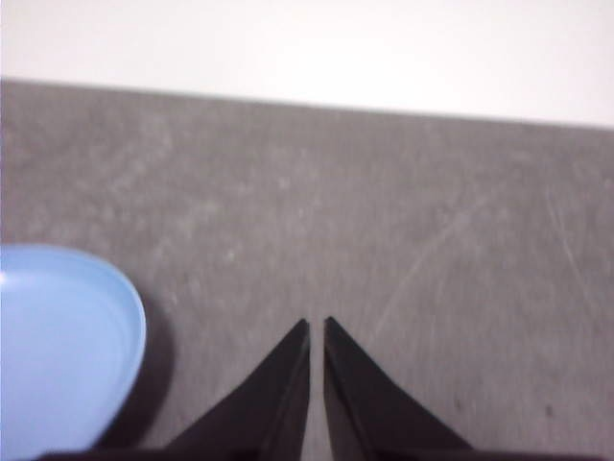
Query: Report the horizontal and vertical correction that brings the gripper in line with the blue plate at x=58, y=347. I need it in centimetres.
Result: 15.9 centimeters left and 9.2 centimeters down, roughly.
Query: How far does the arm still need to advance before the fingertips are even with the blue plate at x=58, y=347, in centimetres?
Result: Close to 11.9 centimeters.
